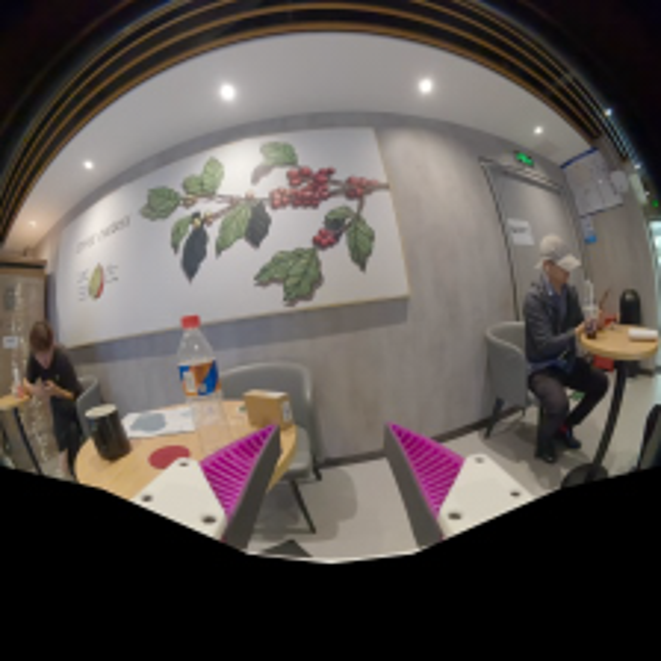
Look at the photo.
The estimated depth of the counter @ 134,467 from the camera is 1.0 ft.
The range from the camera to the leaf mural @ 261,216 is 4.5 ft.
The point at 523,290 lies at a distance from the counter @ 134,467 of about 7.9 ft.
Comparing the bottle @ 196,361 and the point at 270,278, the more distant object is the point at 270,278.
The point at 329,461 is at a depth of 5.1 ft.
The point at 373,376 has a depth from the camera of 5.1 ft.
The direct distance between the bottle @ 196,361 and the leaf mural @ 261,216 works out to 4.2 ft.
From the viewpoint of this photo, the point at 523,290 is 5.4 ft away.
